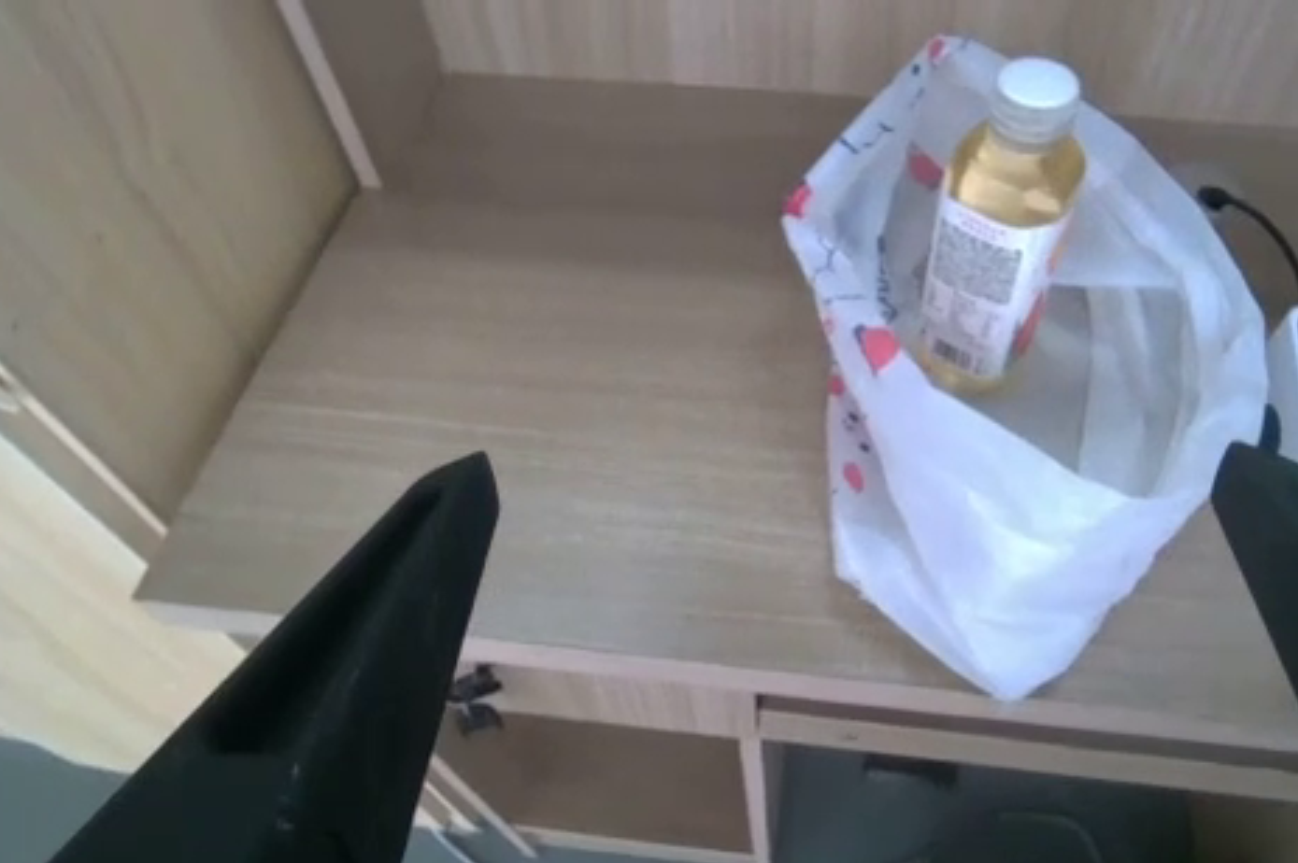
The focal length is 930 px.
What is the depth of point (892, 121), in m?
0.489
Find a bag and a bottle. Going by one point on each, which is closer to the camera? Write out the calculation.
Bag: at (1019, 494), depth ≈ 35.0 cm
Bottle: at (1019, 166), depth ≈ 40.5 cm
Comparison: 35.0 < 40.5
Closer to the camera: bag
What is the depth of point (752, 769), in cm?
65.2
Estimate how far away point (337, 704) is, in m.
0.086
